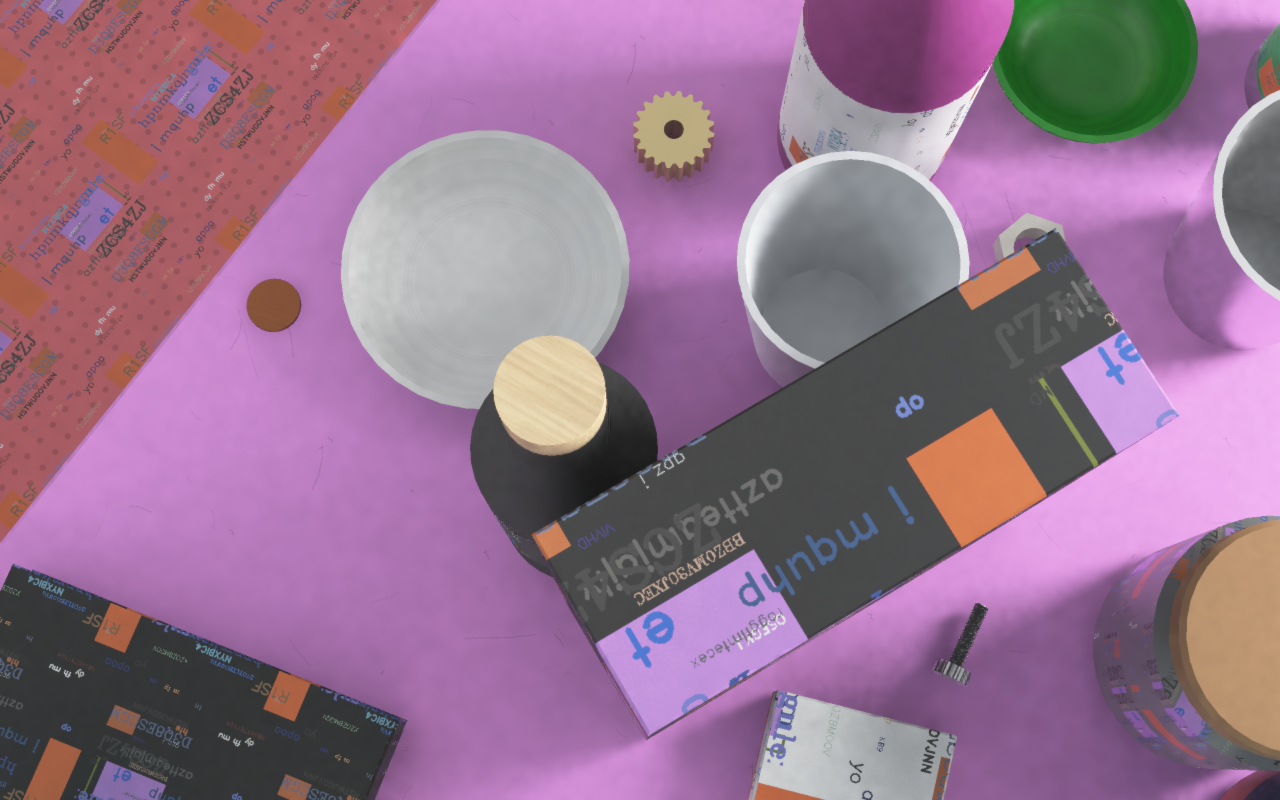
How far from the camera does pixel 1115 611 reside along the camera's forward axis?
0.667m

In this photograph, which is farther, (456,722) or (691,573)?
(456,722)

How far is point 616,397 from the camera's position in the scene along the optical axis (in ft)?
1.798

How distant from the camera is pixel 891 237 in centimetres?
67.1

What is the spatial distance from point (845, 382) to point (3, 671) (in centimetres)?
36.4

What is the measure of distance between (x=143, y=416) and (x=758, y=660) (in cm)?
33.9

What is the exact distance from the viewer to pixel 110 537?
706 millimetres

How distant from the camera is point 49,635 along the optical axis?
67.5cm

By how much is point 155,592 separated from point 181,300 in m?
1.009

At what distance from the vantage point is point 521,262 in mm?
723

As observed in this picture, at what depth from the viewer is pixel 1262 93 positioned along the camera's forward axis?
0.723 metres

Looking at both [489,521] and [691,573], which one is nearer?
[691,573]

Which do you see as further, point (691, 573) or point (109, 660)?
point (109, 660)

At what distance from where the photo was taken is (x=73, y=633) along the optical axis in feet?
2.215

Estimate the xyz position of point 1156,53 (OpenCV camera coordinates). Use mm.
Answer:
(211, -142, 733)

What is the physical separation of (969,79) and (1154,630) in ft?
0.645

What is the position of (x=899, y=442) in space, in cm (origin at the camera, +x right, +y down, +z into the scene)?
(7.0, 1.1, 48.4)
